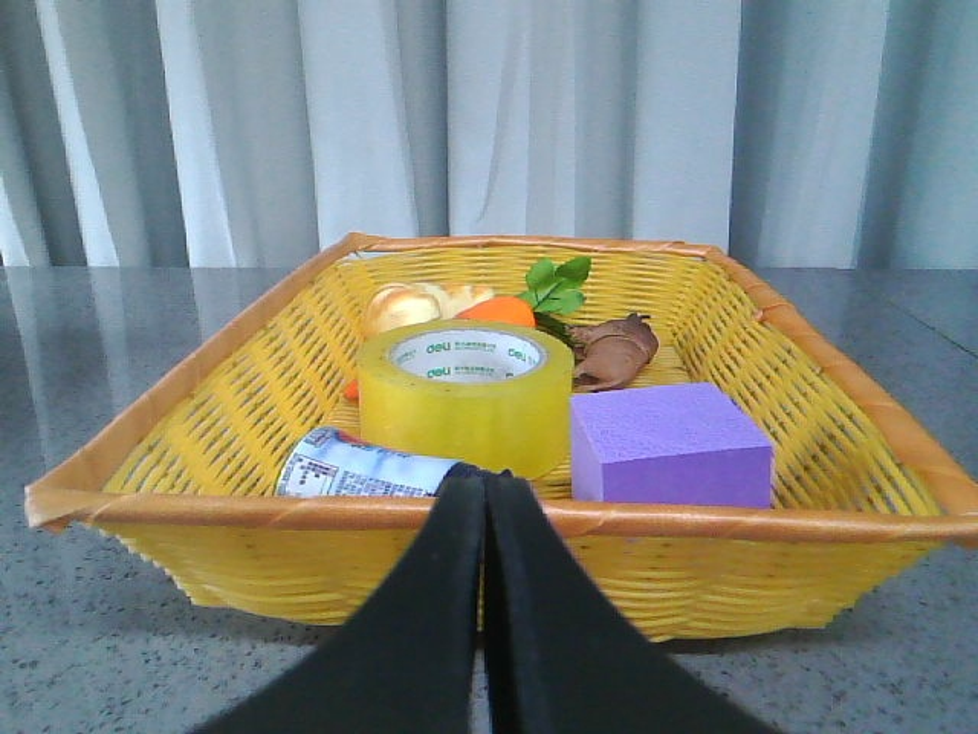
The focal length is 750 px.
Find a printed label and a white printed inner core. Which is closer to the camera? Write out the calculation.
Printed label: pixel (364, 465), depth ~ 27.7 cm
White printed inner core: pixel (468, 357), depth ~ 41.8 cm
Comparison: 27.7 < 41.8
Answer: printed label
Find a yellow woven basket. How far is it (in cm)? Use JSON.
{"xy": [200, 427], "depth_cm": 31.0}
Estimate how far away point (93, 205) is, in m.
0.728
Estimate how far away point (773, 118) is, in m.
0.699
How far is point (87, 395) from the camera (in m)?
0.472
